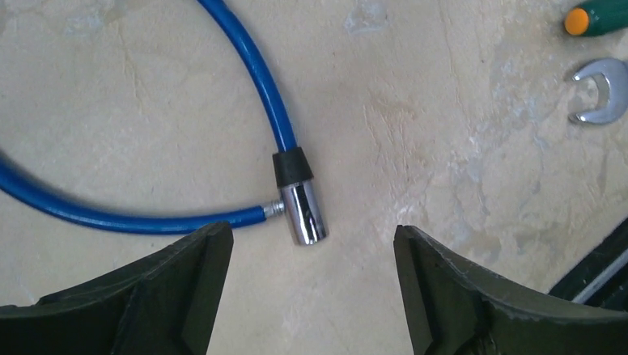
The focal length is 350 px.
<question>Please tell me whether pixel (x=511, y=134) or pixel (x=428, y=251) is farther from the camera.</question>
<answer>Pixel (x=511, y=134).</answer>
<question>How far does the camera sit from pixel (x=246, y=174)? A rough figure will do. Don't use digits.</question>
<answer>Twenty-three centimetres.</answer>
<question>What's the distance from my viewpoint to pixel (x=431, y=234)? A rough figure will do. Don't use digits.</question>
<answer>Twenty-five centimetres.</answer>
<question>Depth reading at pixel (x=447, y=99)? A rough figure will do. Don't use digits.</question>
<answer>Twenty-four centimetres.</answer>
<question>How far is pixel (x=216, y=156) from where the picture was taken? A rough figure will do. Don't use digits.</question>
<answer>Twenty-three centimetres.</answer>
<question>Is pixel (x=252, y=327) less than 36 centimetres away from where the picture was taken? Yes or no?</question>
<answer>Yes.</answer>
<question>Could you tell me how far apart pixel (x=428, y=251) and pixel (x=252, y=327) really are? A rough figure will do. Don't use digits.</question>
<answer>Eighteen centimetres.</answer>
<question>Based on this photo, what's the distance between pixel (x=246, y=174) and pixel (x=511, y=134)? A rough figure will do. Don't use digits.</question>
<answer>Nineteen centimetres.</answer>
